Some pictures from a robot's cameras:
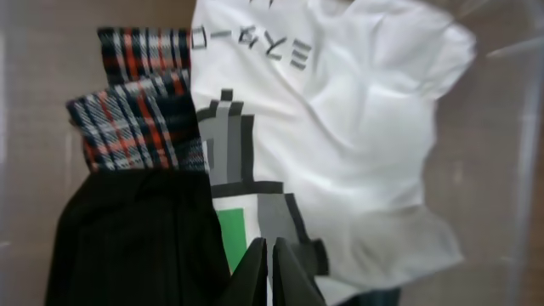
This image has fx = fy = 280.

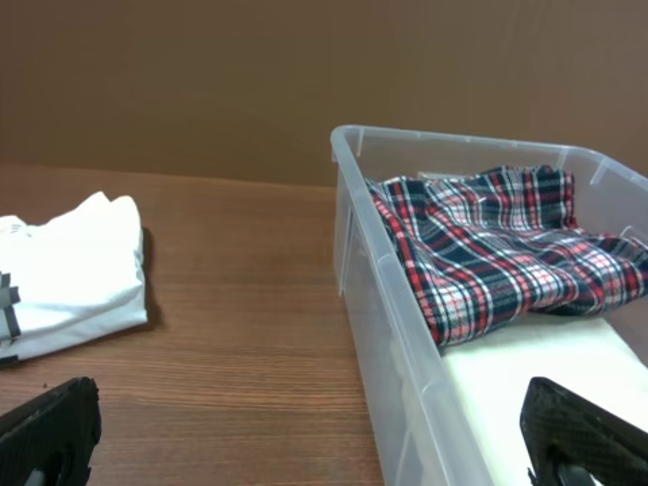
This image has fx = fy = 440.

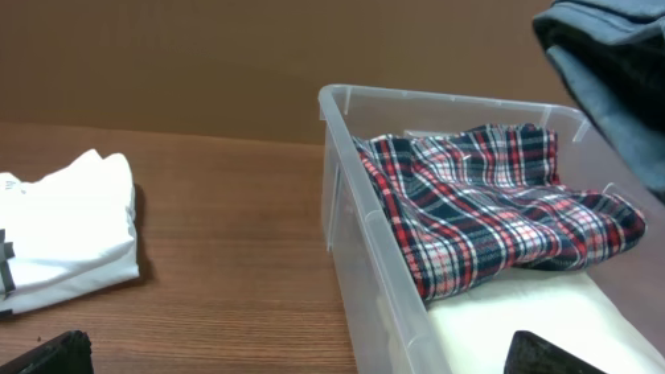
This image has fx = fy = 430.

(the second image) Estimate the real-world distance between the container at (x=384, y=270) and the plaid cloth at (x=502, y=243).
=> approx. 165 mm
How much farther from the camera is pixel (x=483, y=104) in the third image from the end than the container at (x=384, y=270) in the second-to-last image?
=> 99 mm
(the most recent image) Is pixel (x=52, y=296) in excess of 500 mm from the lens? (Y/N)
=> N
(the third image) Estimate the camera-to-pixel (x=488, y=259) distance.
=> approx. 292 mm
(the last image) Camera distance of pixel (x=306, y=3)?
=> approx. 509 mm
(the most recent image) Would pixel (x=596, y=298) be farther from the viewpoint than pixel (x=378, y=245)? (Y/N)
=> Y
